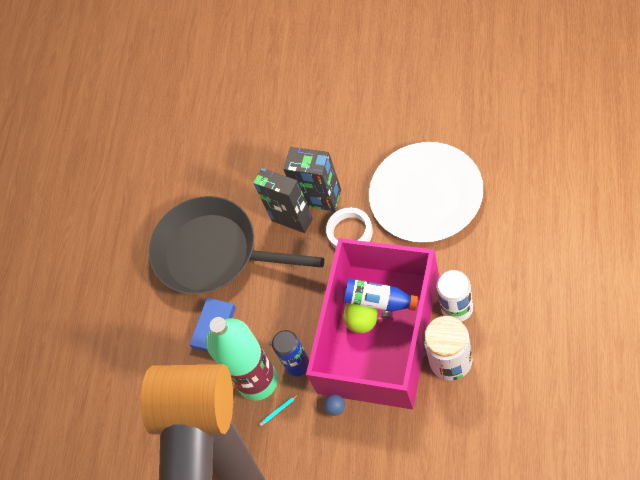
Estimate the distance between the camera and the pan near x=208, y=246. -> approximately 7.7 ft
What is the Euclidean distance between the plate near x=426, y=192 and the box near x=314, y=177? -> approximately 0.9 ft
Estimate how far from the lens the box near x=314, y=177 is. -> approximately 7.3 ft
